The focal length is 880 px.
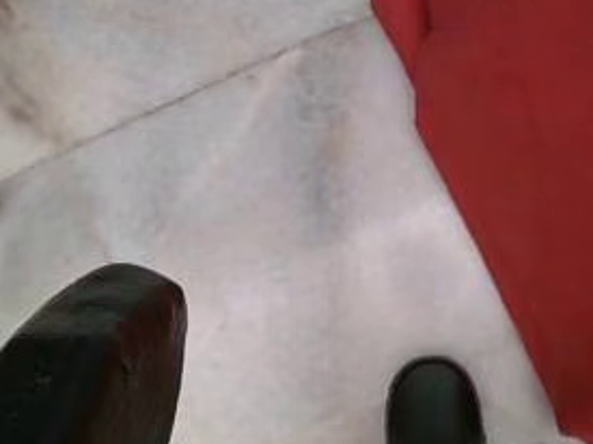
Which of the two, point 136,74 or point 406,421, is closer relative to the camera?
point 406,421

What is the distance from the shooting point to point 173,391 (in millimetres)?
98

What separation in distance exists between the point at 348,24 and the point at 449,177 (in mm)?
138

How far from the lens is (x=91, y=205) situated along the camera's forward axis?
66.7 cm

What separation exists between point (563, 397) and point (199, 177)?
1.004 ft

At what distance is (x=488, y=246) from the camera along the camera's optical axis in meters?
0.60

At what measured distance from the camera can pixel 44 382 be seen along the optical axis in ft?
0.23

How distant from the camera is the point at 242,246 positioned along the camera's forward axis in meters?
0.65

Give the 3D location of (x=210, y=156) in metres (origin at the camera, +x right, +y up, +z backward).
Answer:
(-0.063, 0.048, -0.657)

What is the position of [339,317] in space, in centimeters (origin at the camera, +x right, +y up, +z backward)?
(3.2, -7.0, -63.8)

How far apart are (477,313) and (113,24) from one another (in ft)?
1.14

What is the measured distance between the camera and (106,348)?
77mm

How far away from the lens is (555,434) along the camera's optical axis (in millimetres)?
613

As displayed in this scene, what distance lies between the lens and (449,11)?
1.831ft

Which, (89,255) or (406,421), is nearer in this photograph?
(406,421)

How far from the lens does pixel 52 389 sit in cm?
7.0

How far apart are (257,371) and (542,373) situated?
206mm

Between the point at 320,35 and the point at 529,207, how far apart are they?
0.701 feet

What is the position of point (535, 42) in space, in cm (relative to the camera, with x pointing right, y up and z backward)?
(13.1, 9.9, -47.3)

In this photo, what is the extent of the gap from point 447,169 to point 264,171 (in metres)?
0.14
